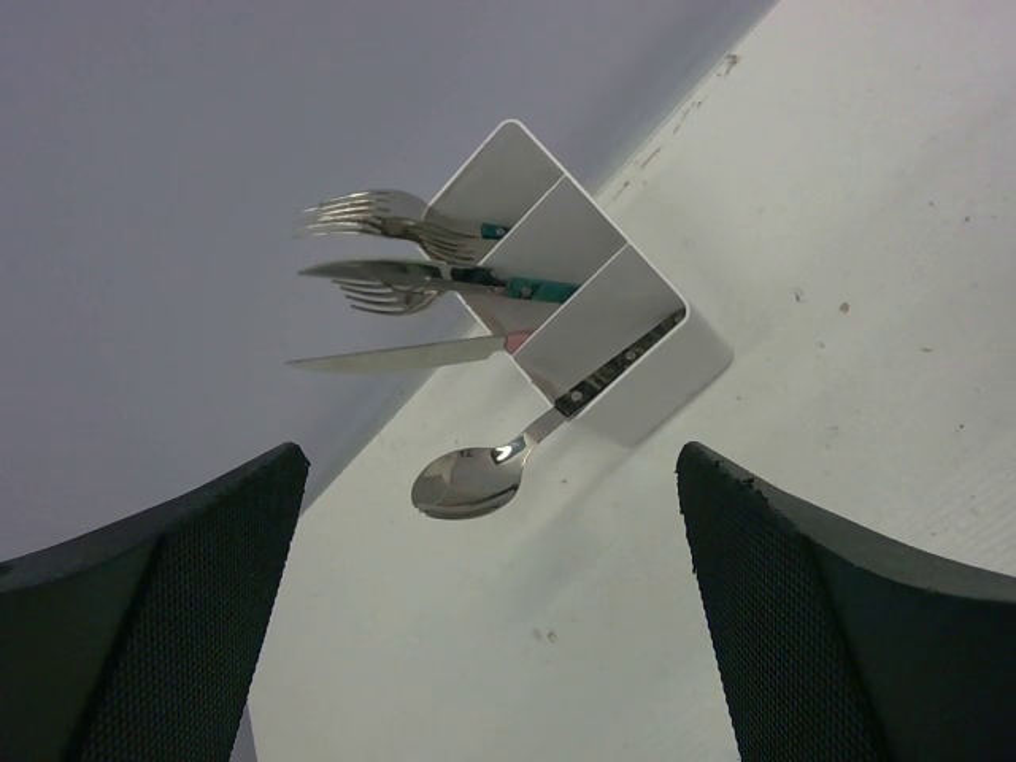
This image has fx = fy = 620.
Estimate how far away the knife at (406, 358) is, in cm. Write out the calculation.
Physical size ≈ 10.8 cm
Endpoints: (311, 371), (505, 345)
Size in the image = √((505 - 311)² + (371 - 345)²) = 196 px
Distance from the camera = focal length × physical size / size in the image = 620 × 10.8 / 196 = 34.2 cm
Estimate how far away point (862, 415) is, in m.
0.320
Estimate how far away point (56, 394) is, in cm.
44.8
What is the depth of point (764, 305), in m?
0.372
